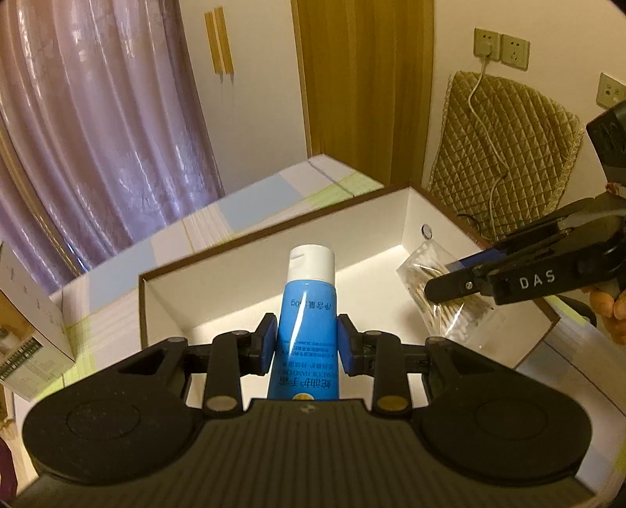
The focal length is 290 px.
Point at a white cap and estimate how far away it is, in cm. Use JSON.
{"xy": [312, 263], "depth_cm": 15.3}
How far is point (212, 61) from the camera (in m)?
0.801
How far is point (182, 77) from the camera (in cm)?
102.2
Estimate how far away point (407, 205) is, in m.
0.370
